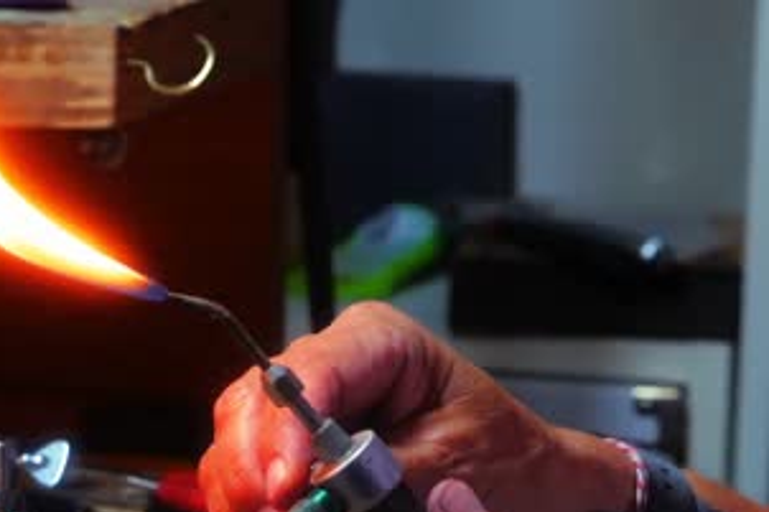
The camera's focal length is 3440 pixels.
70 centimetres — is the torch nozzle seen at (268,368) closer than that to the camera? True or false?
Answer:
false
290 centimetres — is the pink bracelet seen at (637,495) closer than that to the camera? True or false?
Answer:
true
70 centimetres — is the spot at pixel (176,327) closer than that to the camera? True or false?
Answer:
false
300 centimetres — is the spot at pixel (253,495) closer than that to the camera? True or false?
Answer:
true
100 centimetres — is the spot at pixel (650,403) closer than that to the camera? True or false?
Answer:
false
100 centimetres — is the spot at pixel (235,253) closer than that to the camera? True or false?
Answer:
false
